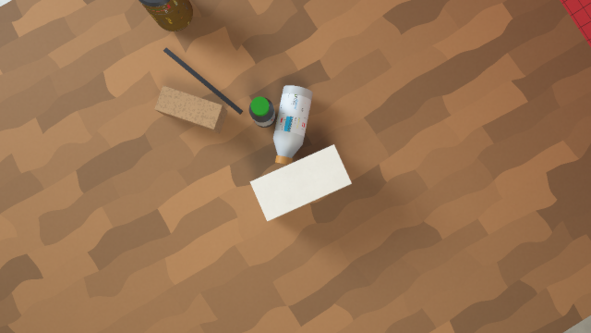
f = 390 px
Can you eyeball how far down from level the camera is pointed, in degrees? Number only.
86
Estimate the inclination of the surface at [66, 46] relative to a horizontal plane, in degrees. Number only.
0
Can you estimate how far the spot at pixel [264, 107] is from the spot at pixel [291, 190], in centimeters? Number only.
14.2
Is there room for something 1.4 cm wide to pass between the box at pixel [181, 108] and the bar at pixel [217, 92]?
nope
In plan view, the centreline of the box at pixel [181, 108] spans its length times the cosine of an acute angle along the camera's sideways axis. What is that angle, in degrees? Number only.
19
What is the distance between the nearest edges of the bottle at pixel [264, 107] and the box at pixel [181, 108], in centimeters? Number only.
4.8
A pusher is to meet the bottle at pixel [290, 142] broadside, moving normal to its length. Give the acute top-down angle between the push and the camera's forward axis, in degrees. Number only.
79
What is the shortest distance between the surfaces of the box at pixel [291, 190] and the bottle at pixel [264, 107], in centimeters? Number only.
8.7
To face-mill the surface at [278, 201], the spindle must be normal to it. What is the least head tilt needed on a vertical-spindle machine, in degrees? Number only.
0
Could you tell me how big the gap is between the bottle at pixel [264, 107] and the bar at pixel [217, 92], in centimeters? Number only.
2.0
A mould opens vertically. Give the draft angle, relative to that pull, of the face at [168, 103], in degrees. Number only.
90
